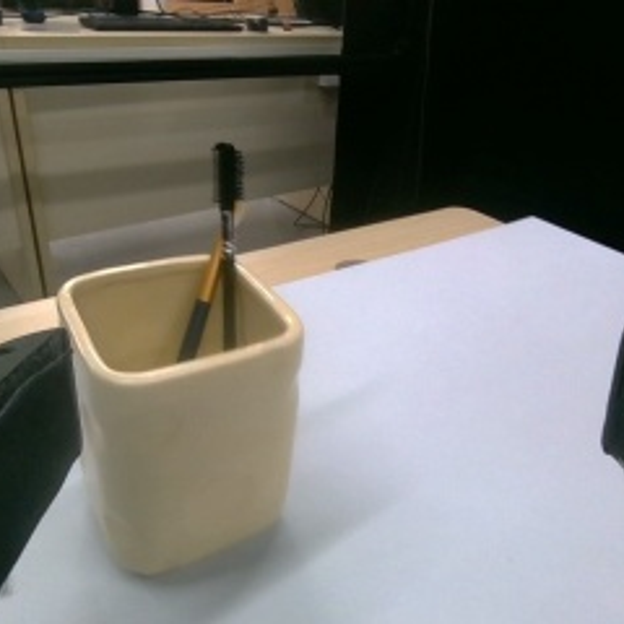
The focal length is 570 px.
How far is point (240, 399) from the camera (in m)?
0.21
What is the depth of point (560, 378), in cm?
38.8
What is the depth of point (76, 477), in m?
0.29
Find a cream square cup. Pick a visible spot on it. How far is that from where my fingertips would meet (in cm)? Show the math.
Where the fingertips would meet: at (332, 349), depth: about 11.4 cm
Cream square cup: at (188, 422), depth: about 19.8 cm
Forward = object depth - fingertip depth = 19.8 - 11.4 = 8.4 cm
Right of the fingertips: about -4.3 cm
Down from the fingertips: about 3.1 cm
Distance = sqrt(forward^2 + right^2 + down^2) = sqrt(8.4^2 + (-4.3)^2 + 3.1^2) = 9.9 cm
